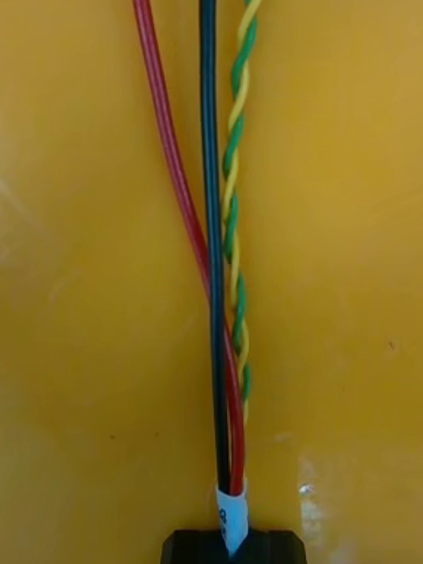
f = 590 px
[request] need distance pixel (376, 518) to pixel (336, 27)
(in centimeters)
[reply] 7.5cm.
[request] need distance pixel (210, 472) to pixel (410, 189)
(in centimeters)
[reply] 5.3cm.
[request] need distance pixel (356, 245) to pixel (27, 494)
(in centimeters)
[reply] 6.6cm.
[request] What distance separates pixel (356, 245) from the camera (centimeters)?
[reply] 7.7cm.
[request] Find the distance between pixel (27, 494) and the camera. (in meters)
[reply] 0.097m.
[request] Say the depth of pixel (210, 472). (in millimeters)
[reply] 93mm.
